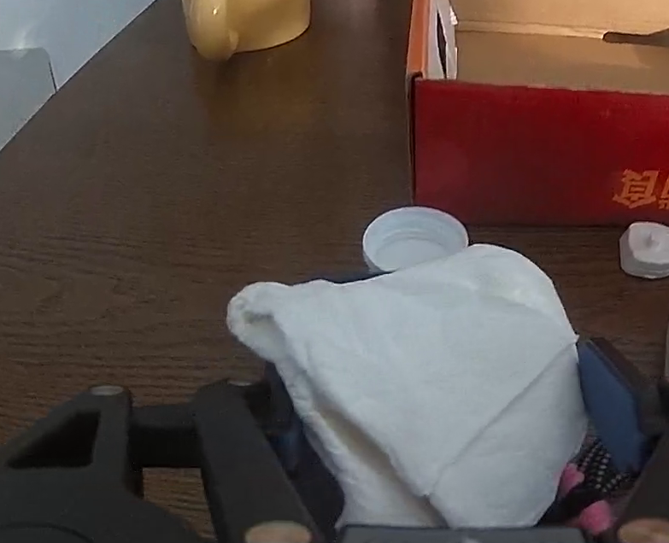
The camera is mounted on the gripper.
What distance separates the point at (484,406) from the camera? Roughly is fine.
122 millimeters
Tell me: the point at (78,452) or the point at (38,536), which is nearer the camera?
the point at (38,536)
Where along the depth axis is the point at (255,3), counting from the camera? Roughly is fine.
402 millimeters
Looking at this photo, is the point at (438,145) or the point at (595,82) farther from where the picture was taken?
the point at (595,82)
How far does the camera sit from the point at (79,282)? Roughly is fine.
270 millimeters
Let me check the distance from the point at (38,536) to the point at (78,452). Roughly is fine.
32 millimeters
